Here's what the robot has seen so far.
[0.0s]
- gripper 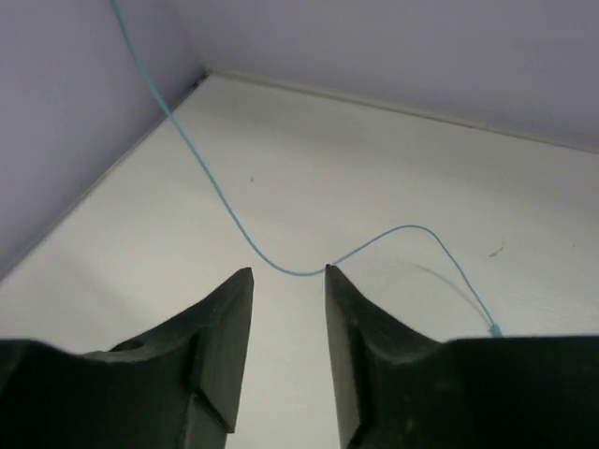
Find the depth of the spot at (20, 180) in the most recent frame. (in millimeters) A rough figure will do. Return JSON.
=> {"value_mm": 628}
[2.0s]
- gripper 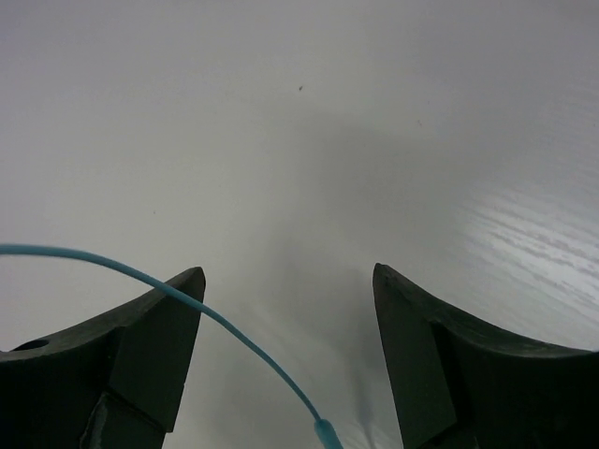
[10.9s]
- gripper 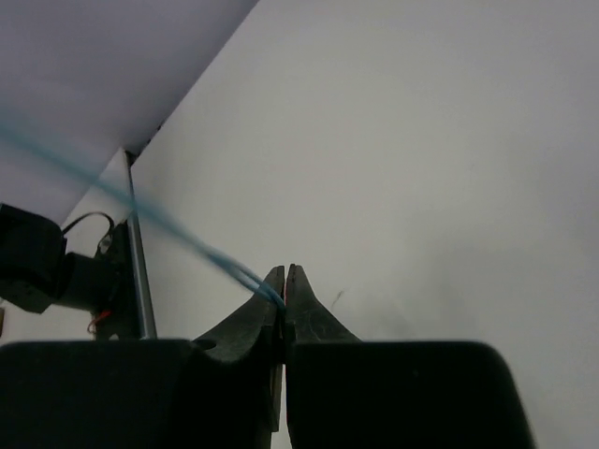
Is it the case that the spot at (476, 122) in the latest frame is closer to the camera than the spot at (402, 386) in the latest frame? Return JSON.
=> {"value": false}
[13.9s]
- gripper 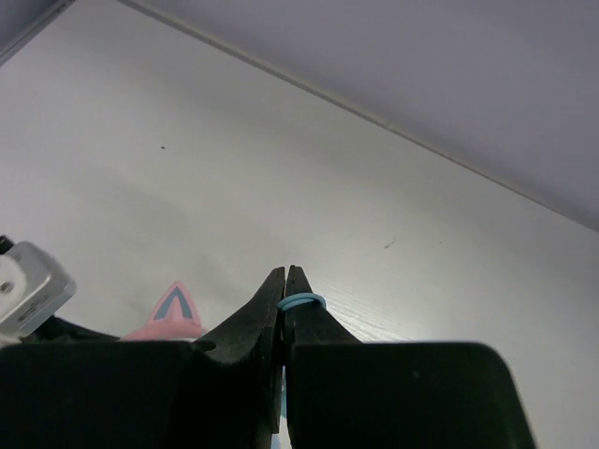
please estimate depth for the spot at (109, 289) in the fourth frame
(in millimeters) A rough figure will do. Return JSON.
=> {"value_mm": 458}
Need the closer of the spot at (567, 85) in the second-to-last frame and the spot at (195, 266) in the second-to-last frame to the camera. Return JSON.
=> {"value": "spot at (567, 85) in the second-to-last frame"}
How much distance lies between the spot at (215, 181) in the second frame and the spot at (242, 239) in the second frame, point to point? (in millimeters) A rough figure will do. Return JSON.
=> {"value_mm": 42}
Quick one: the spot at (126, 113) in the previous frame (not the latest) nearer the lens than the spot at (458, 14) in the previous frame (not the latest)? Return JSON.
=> {"value": false}
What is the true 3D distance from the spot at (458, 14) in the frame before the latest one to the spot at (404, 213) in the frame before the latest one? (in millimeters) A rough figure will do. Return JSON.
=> {"value_mm": 158}
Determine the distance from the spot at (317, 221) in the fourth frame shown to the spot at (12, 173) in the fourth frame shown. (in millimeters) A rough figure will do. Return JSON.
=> {"value_mm": 421}
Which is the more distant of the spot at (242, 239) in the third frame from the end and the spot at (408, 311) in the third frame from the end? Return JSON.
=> {"value": "spot at (242, 239) in the third frame from the end"}
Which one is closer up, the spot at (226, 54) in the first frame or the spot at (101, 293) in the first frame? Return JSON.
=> {"value": "spot at (101, 293) in the first frame"}
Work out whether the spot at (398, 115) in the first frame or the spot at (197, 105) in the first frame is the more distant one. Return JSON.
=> {"value": "spot at (197, 105) in the first frame"}
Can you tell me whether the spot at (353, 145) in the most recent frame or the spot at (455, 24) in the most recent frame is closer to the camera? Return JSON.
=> {"value": "spot at (455, 24) in the most recent frame"}
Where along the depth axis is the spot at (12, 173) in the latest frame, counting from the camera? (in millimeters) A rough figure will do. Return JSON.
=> {"value_mm": 495}
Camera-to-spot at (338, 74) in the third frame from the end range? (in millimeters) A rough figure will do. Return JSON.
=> {"value_mm": 206}
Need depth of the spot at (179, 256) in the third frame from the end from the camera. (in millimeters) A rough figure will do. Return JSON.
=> {"value_mm": 223}
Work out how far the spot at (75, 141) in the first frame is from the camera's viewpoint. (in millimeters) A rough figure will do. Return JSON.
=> {"value_mm": 677}
